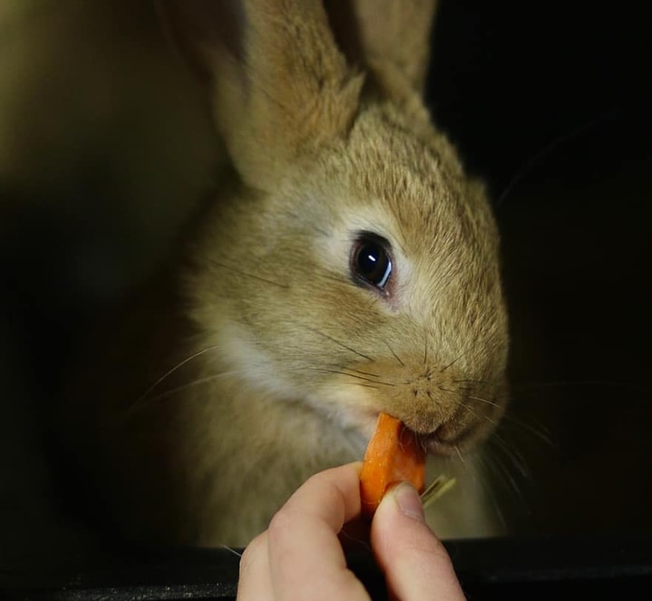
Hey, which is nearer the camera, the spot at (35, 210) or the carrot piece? The carrot piece is the nearer one.
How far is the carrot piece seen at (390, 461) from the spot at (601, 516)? Just about 6 in.
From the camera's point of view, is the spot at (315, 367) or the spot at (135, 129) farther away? Farther: the spot at (135, 129)
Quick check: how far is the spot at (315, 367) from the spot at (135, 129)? Looks like 5 in.
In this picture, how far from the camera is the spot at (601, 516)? Depth: 17 in.
